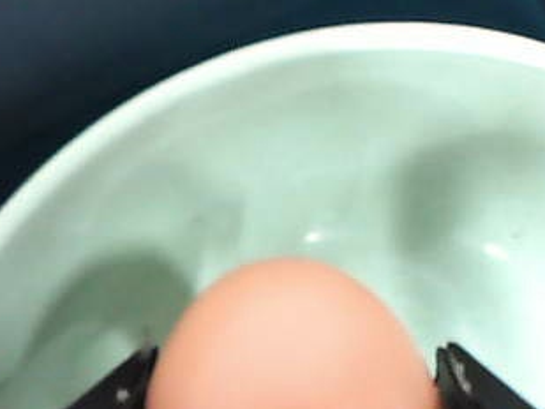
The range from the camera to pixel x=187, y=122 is 0.109 meters.
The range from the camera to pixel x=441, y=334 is 0.158 meters.
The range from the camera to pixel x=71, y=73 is 0.159 meters.
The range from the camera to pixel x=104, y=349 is 0.138 meters.
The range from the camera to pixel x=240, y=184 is 0.136 meters.
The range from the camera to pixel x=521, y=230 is 0.145 meters.
